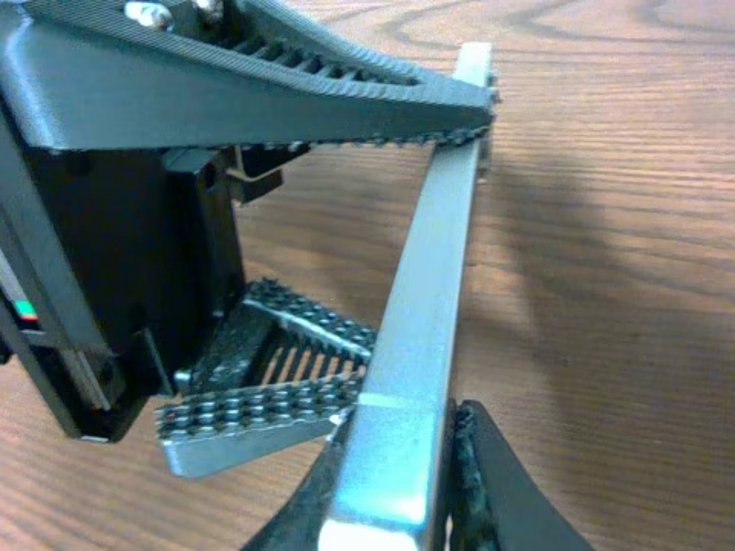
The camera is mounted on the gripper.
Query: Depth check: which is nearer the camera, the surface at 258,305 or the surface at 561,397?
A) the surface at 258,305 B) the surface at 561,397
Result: A)
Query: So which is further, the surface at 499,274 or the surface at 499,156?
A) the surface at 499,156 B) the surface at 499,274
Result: A)
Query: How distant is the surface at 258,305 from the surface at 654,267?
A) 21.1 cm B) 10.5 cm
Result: A)
